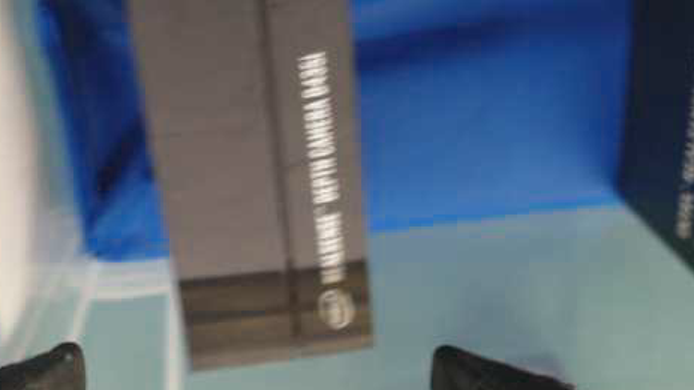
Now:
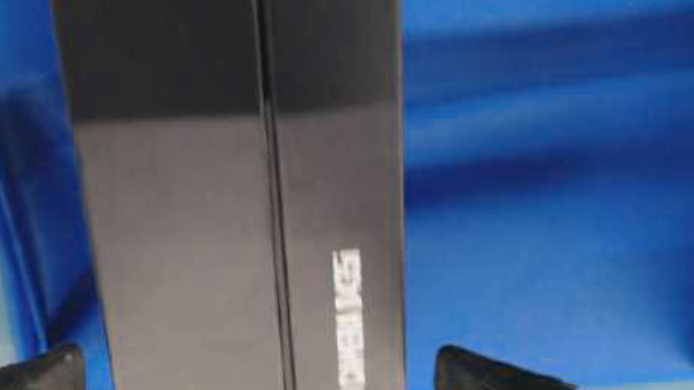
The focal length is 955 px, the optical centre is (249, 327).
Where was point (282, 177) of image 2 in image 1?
[262, 3]
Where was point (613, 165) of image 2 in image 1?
[534, 25]
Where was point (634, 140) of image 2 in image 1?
[549, 3]
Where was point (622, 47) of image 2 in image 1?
out of view
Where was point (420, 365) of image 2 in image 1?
[393, 197]
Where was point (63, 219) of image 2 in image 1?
[108, 86]
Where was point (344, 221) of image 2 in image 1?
[306, 33]
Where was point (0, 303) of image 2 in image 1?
[63, 152]
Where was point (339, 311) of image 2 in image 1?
[307, 101]
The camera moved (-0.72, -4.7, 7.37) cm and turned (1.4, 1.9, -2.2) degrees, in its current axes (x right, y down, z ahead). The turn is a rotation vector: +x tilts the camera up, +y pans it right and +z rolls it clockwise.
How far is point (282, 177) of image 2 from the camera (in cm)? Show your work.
Match in image 1: (262, 3)
Lens distortion: small
Corrected for the turn = (262, 3) rotated by (-1.4, -1.9, 2.2) degrees = (242, 29)
Shift in y = 29 - 177 = -148 px
Pixels from centre = 29 - 327 = -298 px
Depth = (focal length * move down - pixels from centre * move ahead) / shift = (955 * (-4.7) - (-298) * 7.37) / (-148) = (-4488.5 - (-2196.26)) / (-148) = -2292.24 / (-148) = 15.5 cm
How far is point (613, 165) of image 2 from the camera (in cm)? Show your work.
Match in image 1: (534, 25)
Lens distortion: small
Corrected for the turn = (534, 25) rotated by (-1.4, -1.9, 2.2) degrees = (509, 64)
Shift in x = 509 - 613 = -104 px
Pixels from centre = 509 - 249 = 260 px
Depth = (focal length * move right - pixels from centre * move ahead) / shift = (955 * (-0.72) - 260 * 7.37) / (-104) = (-687.6 - 1916.2) / (-104) = -2603.8 / (-104) = 25.0 cm
